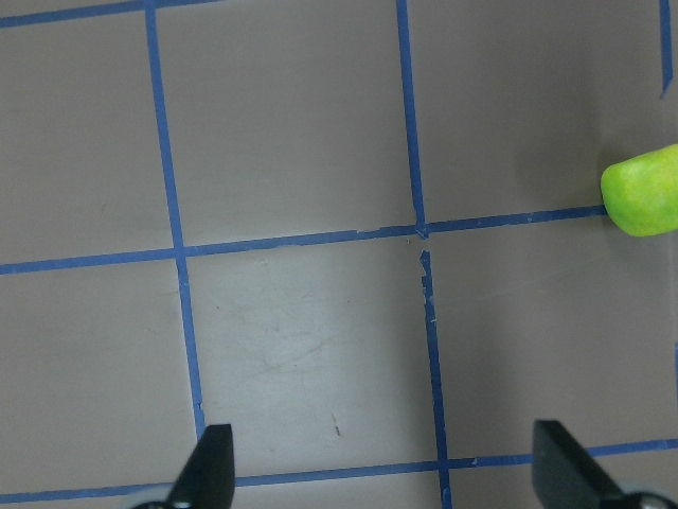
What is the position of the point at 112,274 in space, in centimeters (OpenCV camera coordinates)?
(-22.7, 1.7, 48.7)

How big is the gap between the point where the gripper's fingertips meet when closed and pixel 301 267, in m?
0.328

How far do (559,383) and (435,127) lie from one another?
0.277 meters

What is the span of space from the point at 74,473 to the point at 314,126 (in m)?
0.428

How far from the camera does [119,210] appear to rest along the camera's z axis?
0.482 m

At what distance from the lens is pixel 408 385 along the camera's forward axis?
0.487 meters

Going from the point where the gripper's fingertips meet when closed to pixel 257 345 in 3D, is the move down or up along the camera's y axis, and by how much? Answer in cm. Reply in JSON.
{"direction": "down", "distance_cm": 3.1}

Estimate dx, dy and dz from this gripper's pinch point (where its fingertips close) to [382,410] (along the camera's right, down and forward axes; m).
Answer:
(0.028, 0.096, 0.329)

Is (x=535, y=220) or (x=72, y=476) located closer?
(x=535, y=220)

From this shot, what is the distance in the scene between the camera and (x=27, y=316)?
0.492m

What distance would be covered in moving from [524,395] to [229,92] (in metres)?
0.411

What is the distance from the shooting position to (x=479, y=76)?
1.519 ft

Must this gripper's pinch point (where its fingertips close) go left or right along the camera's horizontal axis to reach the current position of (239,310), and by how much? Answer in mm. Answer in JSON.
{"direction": "left", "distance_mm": 113}

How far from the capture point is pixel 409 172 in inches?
18.56

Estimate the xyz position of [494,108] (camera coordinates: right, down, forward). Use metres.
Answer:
(0.144, -0.140, 0.465)

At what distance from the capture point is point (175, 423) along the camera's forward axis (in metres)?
0.496

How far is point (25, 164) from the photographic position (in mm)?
481

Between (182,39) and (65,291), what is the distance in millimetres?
272

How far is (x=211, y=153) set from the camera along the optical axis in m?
0.475

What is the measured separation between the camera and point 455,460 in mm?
491

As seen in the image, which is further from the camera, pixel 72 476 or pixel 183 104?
pixel 72 476

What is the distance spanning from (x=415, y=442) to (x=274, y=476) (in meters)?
0.147

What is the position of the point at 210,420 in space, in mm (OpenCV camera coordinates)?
(-133, 165, 495)

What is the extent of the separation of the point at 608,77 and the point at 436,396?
344 millimetres
